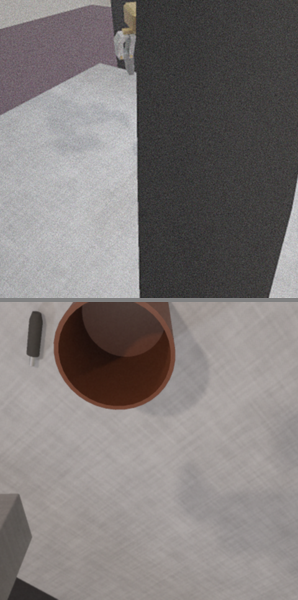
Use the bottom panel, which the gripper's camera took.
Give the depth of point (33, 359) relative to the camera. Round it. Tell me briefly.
Measured from the camera, point (33, 359) is 13in away.

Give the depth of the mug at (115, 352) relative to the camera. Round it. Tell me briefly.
Measured from the camera, the mug at (115, 352) is 13in away.

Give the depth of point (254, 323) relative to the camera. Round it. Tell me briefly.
Measured from the camera, point (254, 323) is 12in away.

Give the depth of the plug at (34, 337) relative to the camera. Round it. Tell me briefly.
Measured from the camera, the plug at (34, 337) is 12in away.

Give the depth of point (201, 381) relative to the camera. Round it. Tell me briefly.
Measured from the camera, point (201, 381) is 14in away.

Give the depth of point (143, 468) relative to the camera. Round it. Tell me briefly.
Measured from the camera, point (143, 468) is 16in away.

